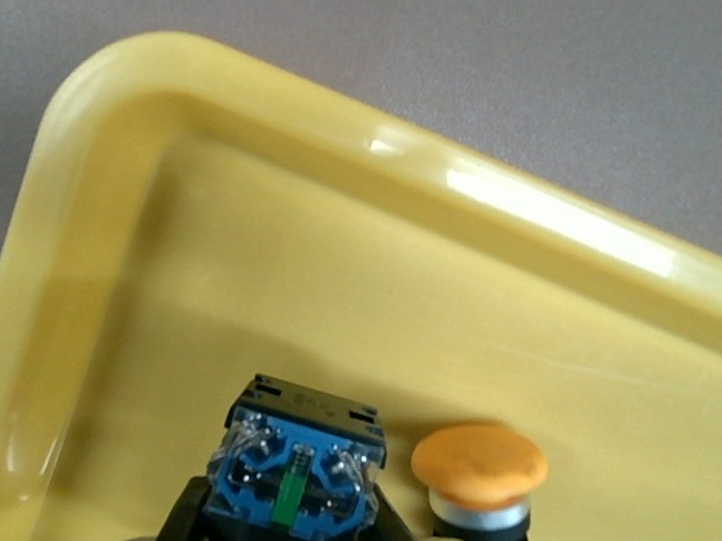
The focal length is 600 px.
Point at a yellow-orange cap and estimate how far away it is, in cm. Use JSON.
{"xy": [480, 466], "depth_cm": 16.9}
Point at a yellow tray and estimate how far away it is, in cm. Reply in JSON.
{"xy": [224, 220], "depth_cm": 18.4}
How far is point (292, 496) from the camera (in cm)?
12.4
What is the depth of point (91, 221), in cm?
16.8
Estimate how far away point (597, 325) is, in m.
0.184
